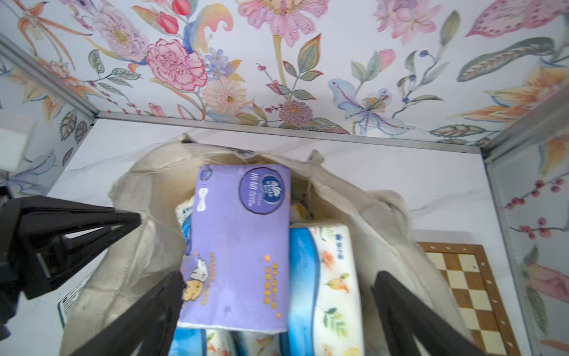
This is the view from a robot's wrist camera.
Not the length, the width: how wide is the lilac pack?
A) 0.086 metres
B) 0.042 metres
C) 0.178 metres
A)
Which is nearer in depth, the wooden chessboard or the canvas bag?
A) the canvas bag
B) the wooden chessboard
A)
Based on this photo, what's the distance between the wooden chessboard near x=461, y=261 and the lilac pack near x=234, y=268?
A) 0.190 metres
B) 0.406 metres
B)
